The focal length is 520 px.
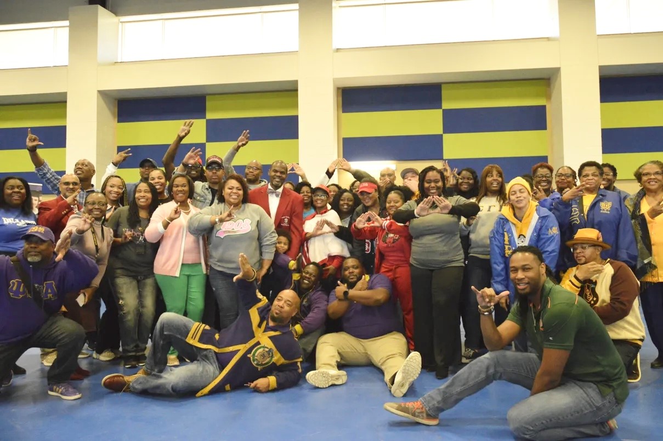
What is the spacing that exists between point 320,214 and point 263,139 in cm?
599

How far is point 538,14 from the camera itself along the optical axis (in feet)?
33.1

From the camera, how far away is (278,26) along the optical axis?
10.8 meters

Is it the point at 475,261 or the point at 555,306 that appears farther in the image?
the point at 475,261

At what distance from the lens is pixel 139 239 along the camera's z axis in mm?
4820

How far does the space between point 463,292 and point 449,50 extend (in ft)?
21.2

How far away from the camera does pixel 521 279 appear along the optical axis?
306 cm

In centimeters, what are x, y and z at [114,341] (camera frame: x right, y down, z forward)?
(-216, 121, 514)

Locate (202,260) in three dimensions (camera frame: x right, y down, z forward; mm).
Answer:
(-1194, 373, 4785)

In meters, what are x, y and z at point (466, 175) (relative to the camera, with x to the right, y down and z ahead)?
(1.39, -0.46, 5.33)

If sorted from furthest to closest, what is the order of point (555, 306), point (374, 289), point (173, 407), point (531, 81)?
point (531, 81) > point (374, 289) > point (173, 407) > point (555, 306)

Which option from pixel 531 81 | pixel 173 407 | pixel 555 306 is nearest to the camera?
pixel 555 306

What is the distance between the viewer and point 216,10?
10930mm

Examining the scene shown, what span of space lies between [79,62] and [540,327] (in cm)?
1086

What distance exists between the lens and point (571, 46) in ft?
31.6

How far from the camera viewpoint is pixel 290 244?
5.09 meters

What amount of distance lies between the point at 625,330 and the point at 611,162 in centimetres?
723

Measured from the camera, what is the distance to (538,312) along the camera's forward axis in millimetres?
3068

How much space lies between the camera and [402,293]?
485cm

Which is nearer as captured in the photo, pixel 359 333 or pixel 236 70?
pixel 359 333

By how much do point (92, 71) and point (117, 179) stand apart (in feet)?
22.0

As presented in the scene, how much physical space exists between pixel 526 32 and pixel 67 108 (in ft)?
31.2
